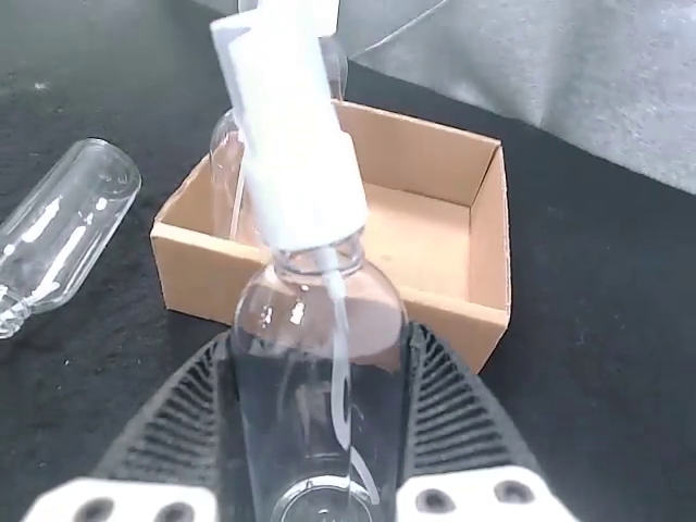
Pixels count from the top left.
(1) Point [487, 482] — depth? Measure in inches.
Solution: 3.2
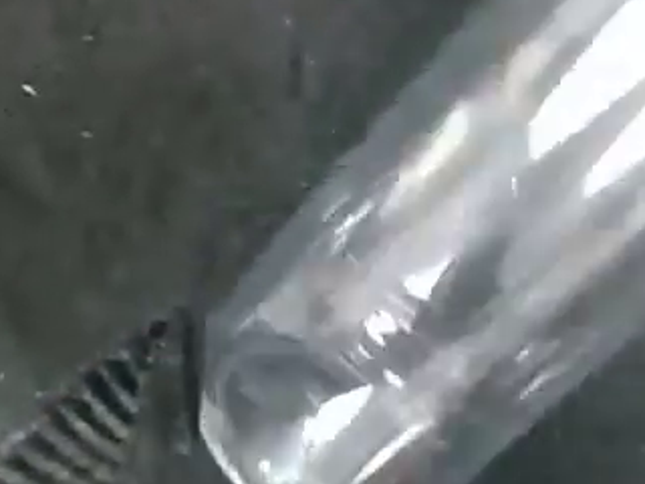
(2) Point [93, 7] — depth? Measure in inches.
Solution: 6.0
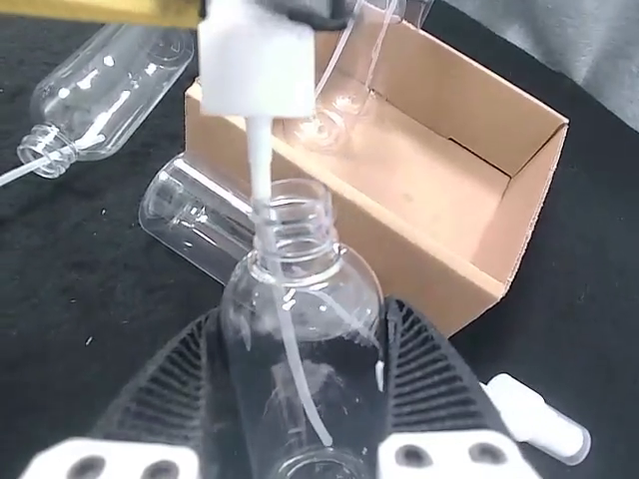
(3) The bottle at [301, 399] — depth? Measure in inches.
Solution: 4.6
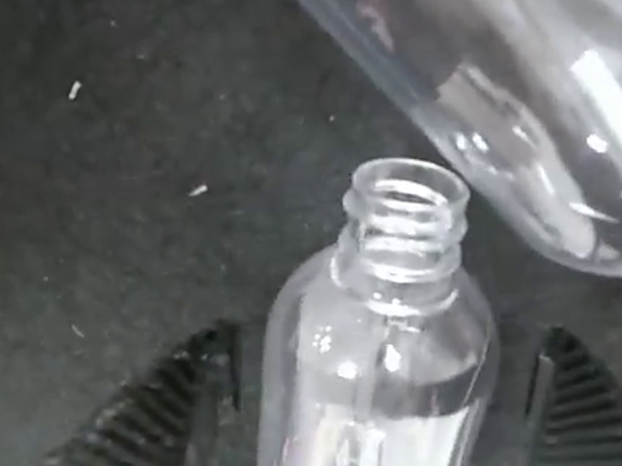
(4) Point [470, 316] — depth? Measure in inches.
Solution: 5.2
